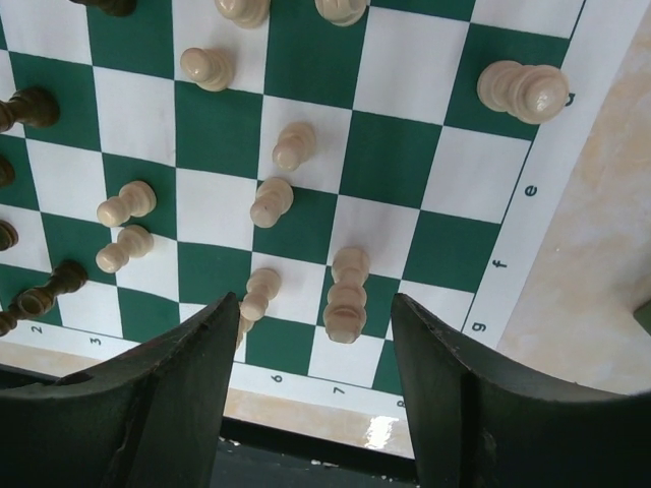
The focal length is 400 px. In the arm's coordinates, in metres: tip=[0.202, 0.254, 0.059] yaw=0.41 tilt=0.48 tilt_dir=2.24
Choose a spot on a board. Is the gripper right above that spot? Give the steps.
Board: at (430, 180)
Going straight down, the gripper lands at: (329, 250)
Offset right in the picture ≈ 0.043 m
Offset up in the picture ≈ 0.037 m
Picture right, in the arm's axes = (cos(yaw), sin(yaw)) = (cos(0.41), sin(0.41)) = (0.917, 0.399)
Picture up, in the arm's axes = (-sin(yaw), cos(yaw)) = (-0.399, 0.917)
Move = offset right × picture right + offset up × picture up = 0.043 × (0.917, 0.399) + 0.037 × (-0.399, 0.917) = (0.025, 0.051) m
Target = tip + move = (0.202, 0.254) + (0.025, 0.051) = (0.227, 0.305) m
Distance to move = √(0.025² + 0.051²) = 0.057 m
Lined up (within 0.02 m)? 0.057 ≥ 0.02, so no
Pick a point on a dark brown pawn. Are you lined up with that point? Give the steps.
Dark brown pawn: at (33, 107)
Going straight down, the gripper lands at: (329, 250)
Offset right in the picture ≈ -0.124 m
Offset up in the picture ≈ 0.064 m
Picture right, in the arm's axes = (cos(yaw), sin(yaw)) = (cos(0.41), sin(0.41)) = (0.917, 0.399)
Picture up, in the arm's axes = (-sin(yaw), cos(yaw)) = (-0.399, 0.917)
Move = offset right × picture right + offset up × picture up = -0.124 × (0.917, 0.399) + 0.064 × (-0.399, 0.917) = (-0.139, 0.009) m
Target = tip + move = (0.202, 0.254) + (-0.139, 0.009) = (0.063, 0.263) m
Distance to move = √((-0.139)² + 0.009²) = 0.139 m
Lined up (within 0.02 m)? 0.139 ≥ 0.02, so no
